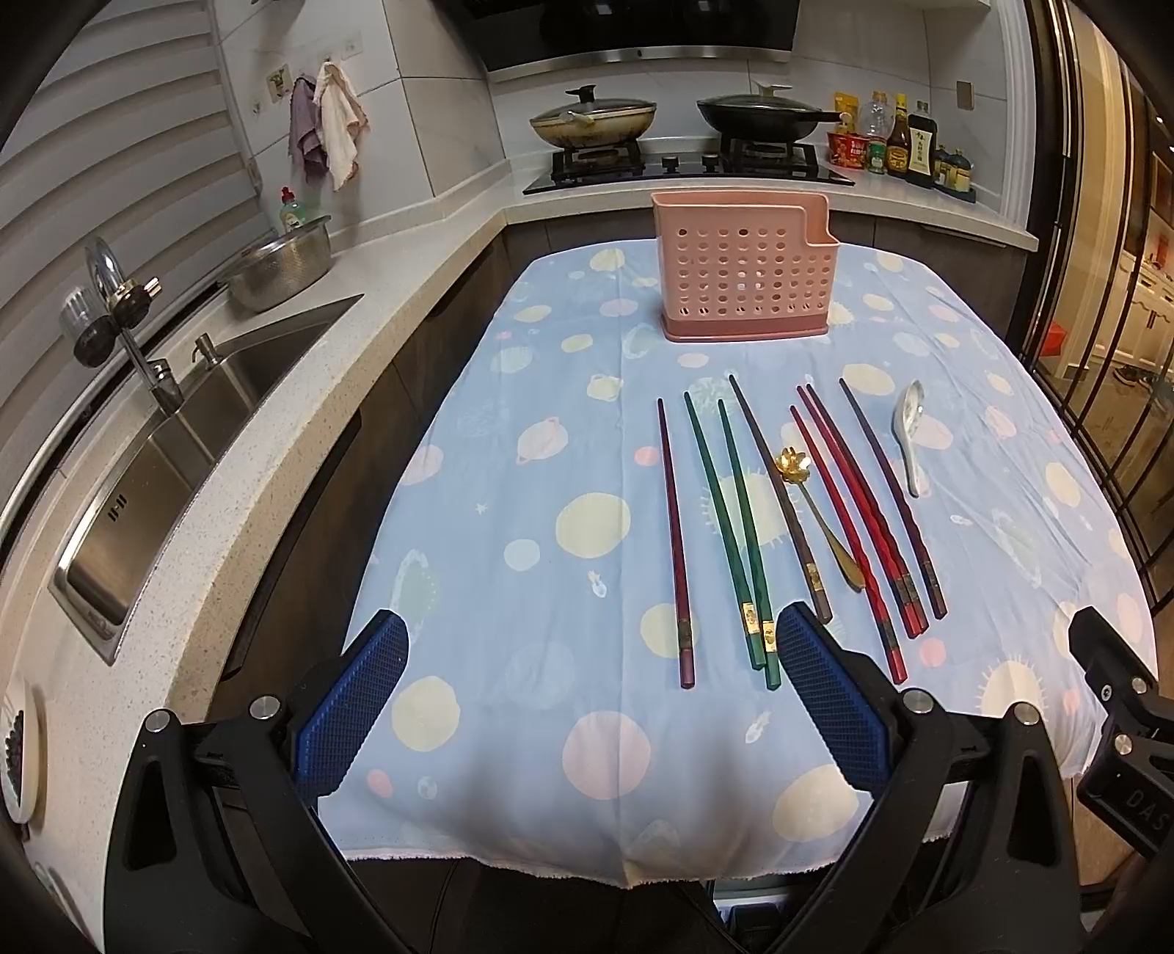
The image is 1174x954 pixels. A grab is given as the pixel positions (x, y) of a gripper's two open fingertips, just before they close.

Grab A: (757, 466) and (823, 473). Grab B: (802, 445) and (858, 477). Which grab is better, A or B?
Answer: A

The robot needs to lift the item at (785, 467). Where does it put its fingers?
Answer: [[760, 457], [822, 475]]

